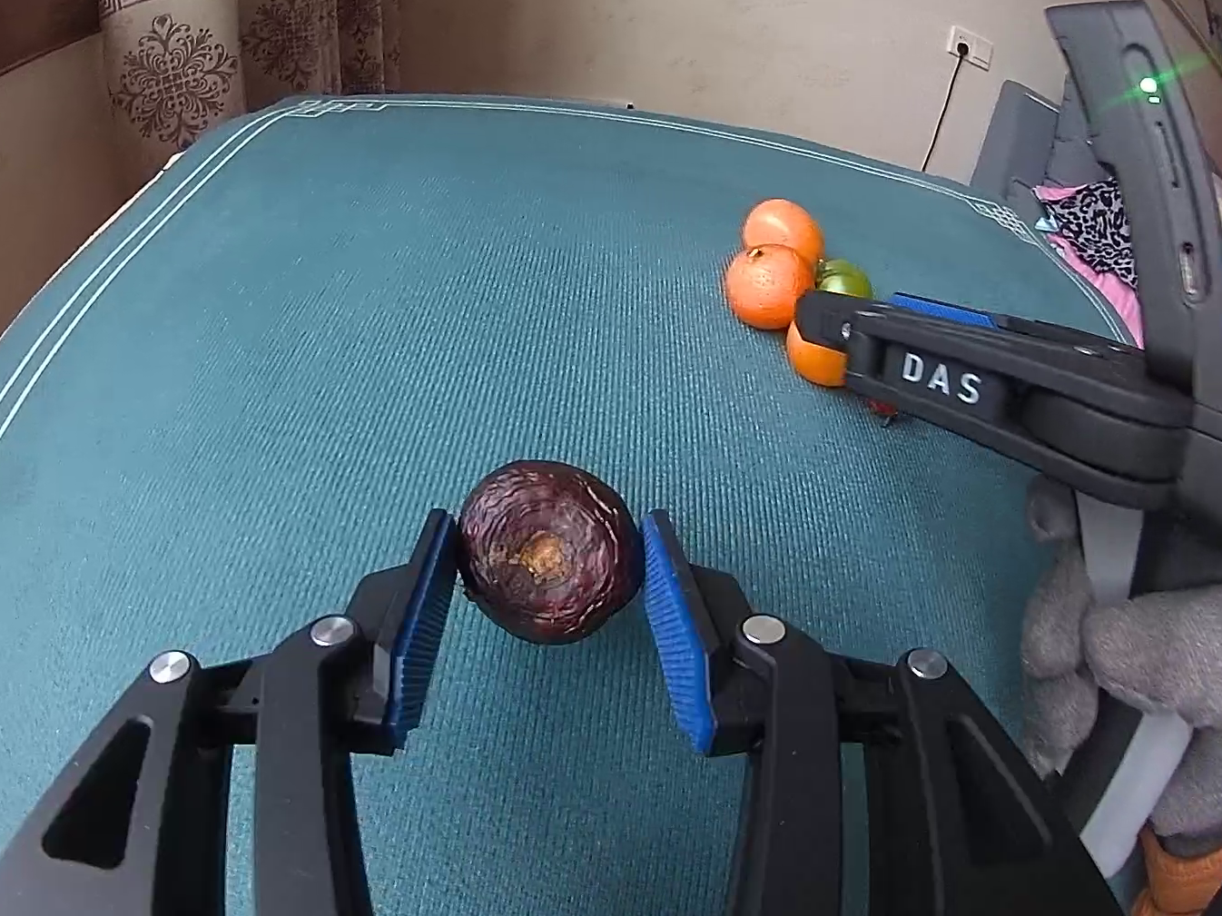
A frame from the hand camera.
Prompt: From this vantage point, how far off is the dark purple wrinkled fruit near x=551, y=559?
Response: Around 11.1 cm

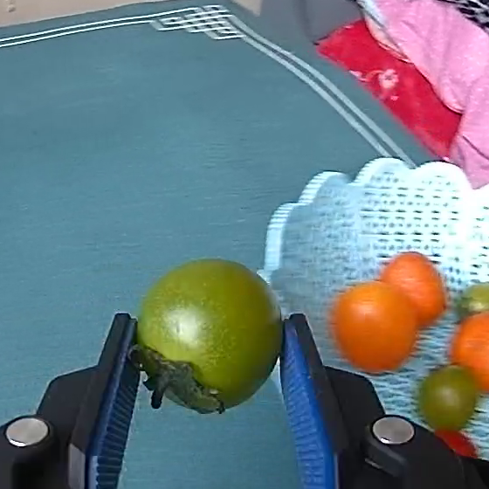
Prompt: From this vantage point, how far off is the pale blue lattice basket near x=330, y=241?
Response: Around 25.4 cm

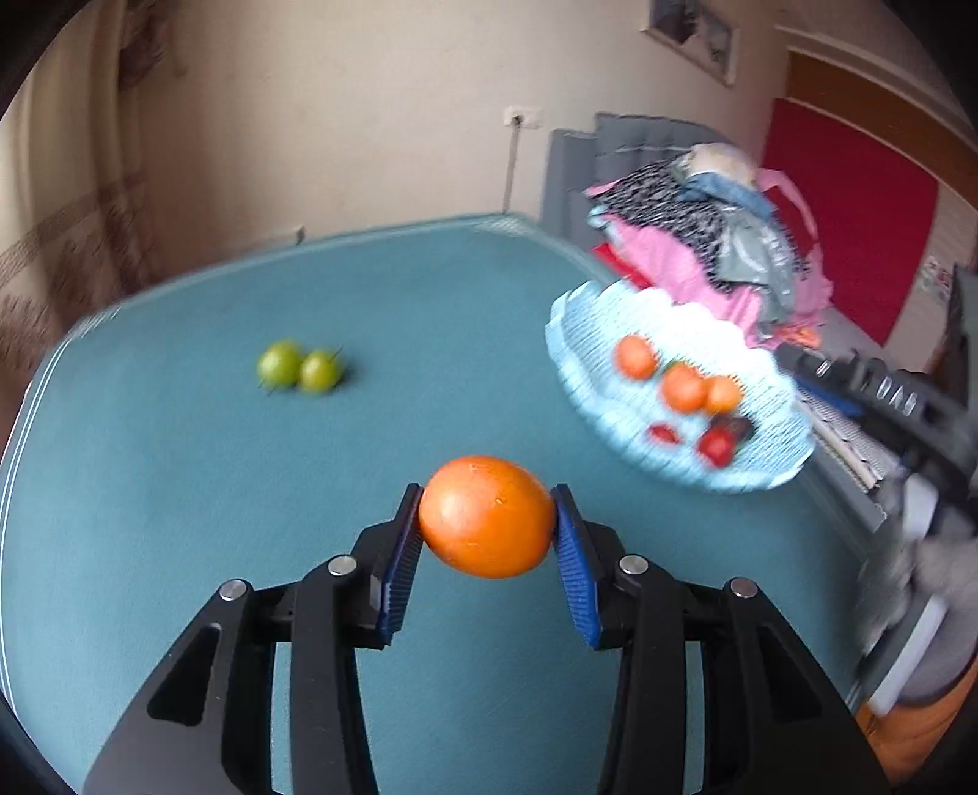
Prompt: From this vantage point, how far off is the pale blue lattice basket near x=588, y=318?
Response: Around 29.0 cm

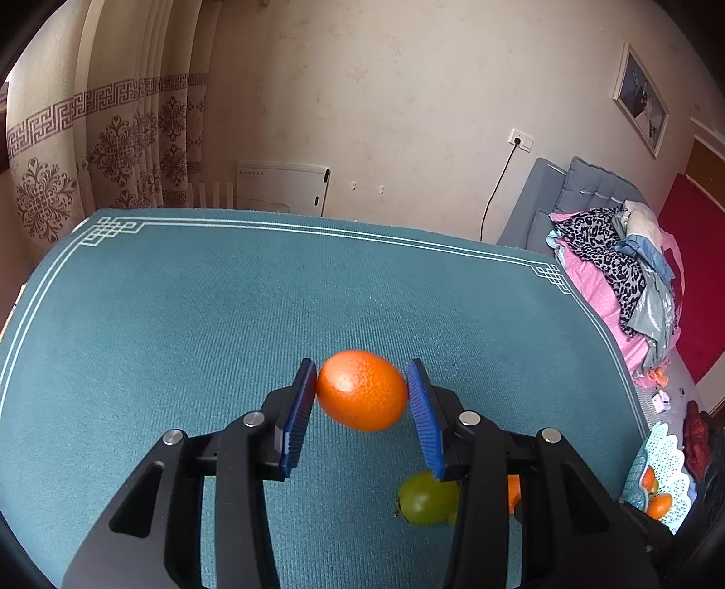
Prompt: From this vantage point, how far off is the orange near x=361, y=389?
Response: Around 11.3 cm

